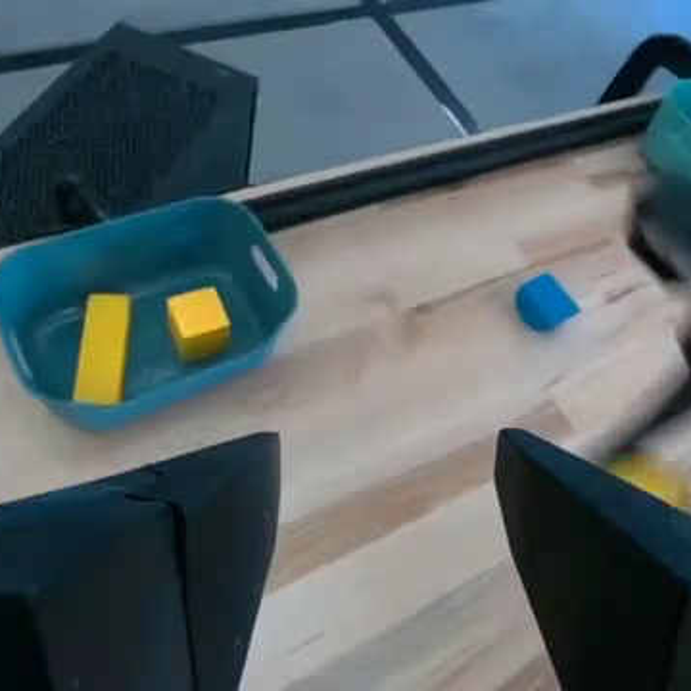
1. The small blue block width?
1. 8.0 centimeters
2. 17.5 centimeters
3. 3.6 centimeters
3. 3.6 centimeters
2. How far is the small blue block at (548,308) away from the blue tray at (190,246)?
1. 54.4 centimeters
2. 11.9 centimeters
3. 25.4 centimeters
3. 25.4 centimeters
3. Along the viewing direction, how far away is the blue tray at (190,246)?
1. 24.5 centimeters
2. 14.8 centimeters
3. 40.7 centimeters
3. 40.7 centimeters
